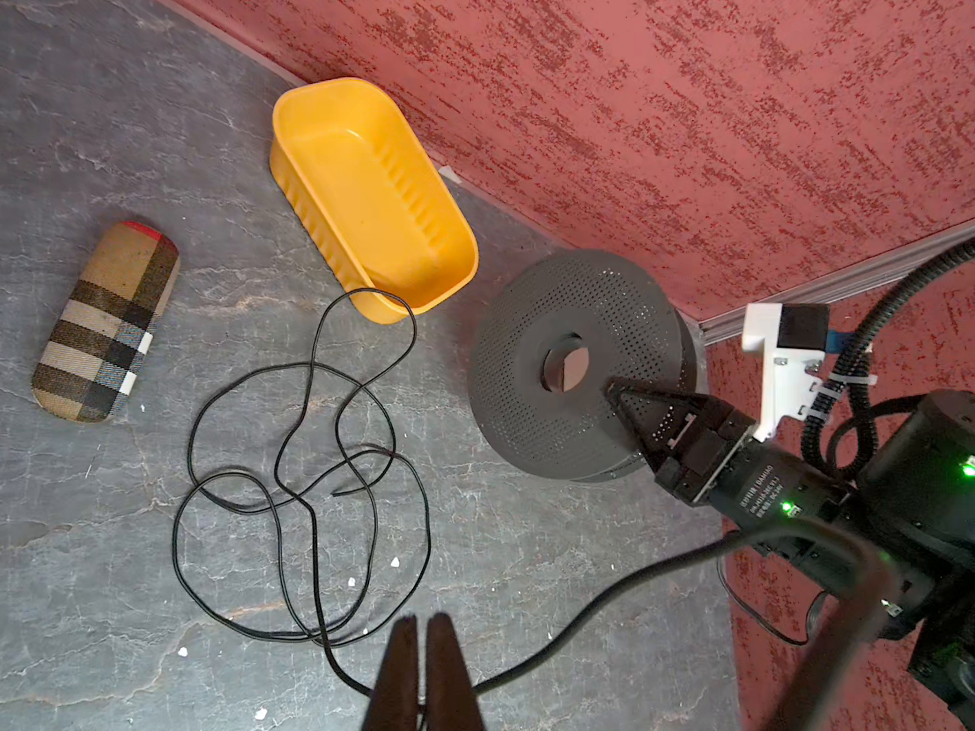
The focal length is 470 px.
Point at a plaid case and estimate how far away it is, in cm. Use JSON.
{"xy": [84, 378], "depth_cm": 34.0}
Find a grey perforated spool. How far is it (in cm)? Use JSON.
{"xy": [584, 295], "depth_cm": 42.9}
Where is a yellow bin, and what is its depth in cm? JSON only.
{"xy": [359, 180], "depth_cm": 55.6}
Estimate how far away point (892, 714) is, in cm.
59.5
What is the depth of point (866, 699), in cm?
61.9
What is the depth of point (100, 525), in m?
0.352
